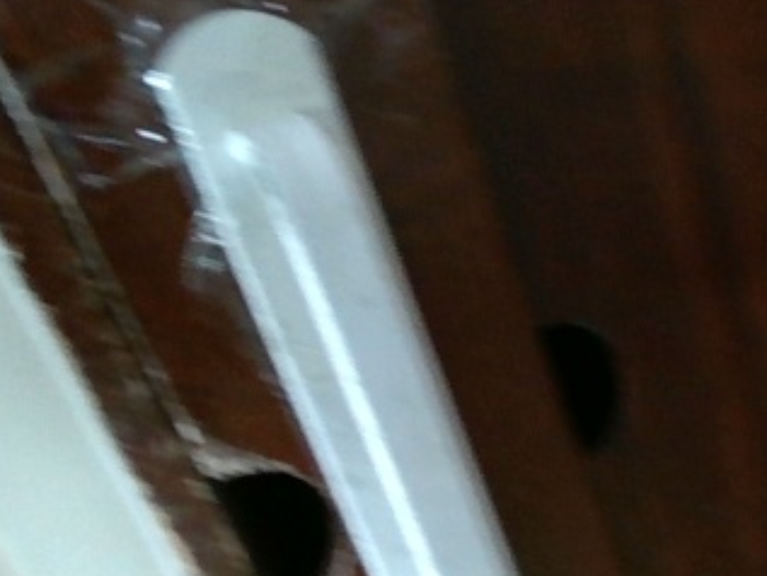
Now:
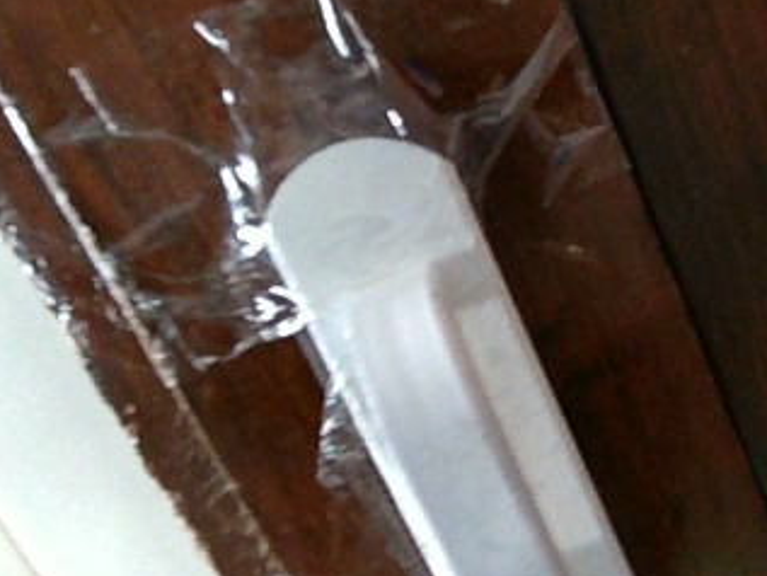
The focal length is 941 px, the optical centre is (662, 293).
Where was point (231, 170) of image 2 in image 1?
[129, 24]
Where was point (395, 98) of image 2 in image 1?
out of view
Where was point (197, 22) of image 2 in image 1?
out of view
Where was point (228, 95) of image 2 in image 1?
out of view
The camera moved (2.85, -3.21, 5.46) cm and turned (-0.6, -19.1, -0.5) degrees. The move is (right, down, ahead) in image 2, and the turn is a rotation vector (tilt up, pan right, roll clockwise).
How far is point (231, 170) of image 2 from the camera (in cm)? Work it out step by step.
Same point in image 1: (129, 24)
Lens distortion: small
Without the rotation = (129, 24) rotated by (0.6, 19.1, 0.5) degrees = (490, 42)
Disparity in x = 490 − 231 = 259 px
Pixels from centre = 490 − 662 = -172 px
Depth = (focal length × move right − pixels from centre × move ahead) / disparity = (941 × 2.85 − (-172) × 5.46) / 259 = (2681.85 − (-939.12)) / 259 = 3620.97 / 259 = 14.0 cm
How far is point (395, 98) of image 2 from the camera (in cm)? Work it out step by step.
Same point in image 1: out of view, so can't triangulate
Depth by eye ≈ 13.9 cm
